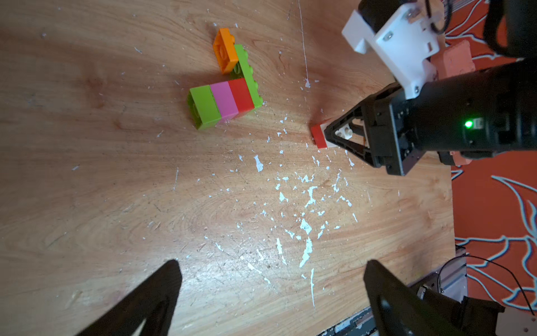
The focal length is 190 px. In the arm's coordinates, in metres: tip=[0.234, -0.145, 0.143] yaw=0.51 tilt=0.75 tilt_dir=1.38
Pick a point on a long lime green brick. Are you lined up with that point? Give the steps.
Long lime green brick: pixel (243, 71)
Going straight down, the gripper lands at: (210, 221)
Offset right in the picture ≈ 0.022 m
Offset up in the picture ≈ 0.148 m
Picture right, in the arm's axes = (cos(yaw), sin(yaw)) = (cos(0.51), sin(0.51)) = (0.873, 0.488)
Picture up, in the arm's axes = (-sin(yaw), cos(yaw)) = (-0.488, 0.873)
Move = offset right × picture right + offset up × picture up = 0.022 × (0.873, 0.488) + 0.148 × (-0.488, 0.873) = (-0.053, 0.140) m
Goal = tip + move = (0.234, -0.145) + (-0.053, 0.140) = (0.181, -0.005) m
Length of the move = √((-0.053)² + 0.140²) = 0.150 m
Lined up (within 0.02 m)? 0.150 ≥ 0.02, so no
